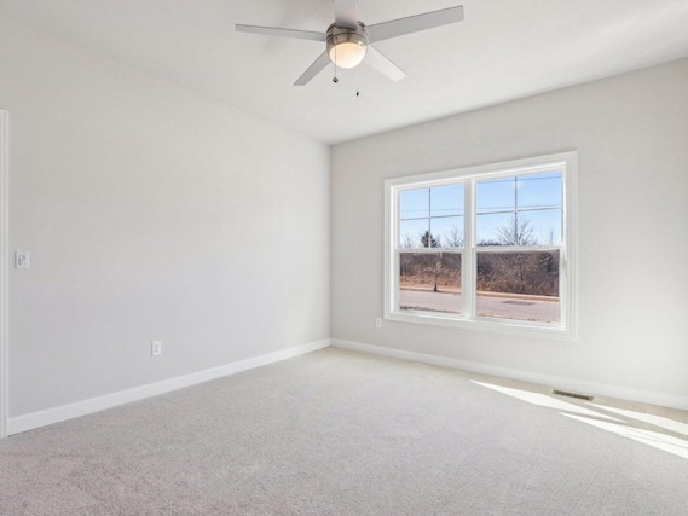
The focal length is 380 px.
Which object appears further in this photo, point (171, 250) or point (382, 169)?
point (382, 169)

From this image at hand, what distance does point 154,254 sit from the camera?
3.32 meters

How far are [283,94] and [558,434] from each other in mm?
3591

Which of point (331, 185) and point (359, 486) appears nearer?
point (359, 486)

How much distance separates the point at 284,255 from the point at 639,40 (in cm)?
371

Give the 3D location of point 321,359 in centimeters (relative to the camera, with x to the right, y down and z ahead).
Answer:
(-28, 121, 456)

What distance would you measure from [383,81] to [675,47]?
217cm

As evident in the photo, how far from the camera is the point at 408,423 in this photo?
9.25ft

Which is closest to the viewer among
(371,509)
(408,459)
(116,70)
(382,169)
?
(371,509)

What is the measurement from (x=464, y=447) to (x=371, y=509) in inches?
35.3

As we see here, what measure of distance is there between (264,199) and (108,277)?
6.08 feet

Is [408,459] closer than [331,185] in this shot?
Yes

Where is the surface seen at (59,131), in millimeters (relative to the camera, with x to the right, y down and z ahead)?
(-2095, -936, 2743)

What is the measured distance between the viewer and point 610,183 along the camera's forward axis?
3405 millimetres

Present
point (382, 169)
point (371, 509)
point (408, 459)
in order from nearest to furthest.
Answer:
point (371, 509)
point (408, 459)
point (382, 169)

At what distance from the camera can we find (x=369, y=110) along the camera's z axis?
160 inches

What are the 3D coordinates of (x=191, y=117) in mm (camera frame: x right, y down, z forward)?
(-1449, -1331, 3581)

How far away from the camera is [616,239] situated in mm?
3385

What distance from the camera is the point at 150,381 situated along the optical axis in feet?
10.8

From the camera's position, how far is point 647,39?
2.84m

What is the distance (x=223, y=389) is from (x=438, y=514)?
7.37ft

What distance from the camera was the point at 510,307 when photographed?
3.99 m

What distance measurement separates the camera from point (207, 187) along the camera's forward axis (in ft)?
12.3
